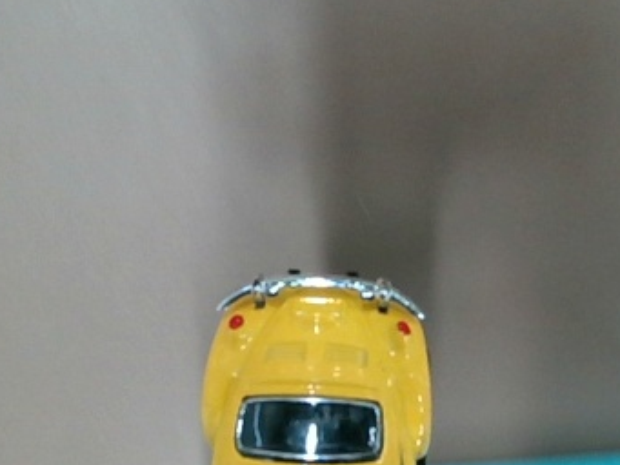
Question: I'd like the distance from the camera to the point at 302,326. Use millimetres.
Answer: 134mm

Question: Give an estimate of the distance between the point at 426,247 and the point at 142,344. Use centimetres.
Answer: 13.3cm

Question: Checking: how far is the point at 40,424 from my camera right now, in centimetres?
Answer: 32.9cm

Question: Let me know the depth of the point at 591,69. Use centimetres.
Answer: 28.8cm

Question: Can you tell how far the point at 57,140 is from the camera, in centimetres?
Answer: 28.6cm

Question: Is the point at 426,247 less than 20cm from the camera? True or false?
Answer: false

